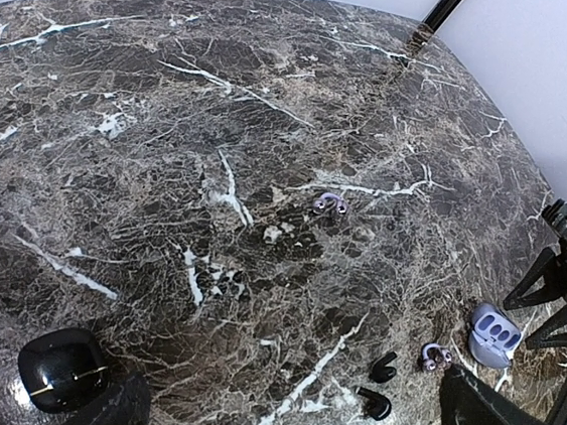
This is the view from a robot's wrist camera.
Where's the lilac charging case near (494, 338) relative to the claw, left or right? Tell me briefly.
That's right.
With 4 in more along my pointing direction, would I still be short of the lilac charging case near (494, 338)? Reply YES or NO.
YES
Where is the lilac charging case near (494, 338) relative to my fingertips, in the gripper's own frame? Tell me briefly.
Shift 7.7 in right, 5.5 in down and 5.5 in forward.
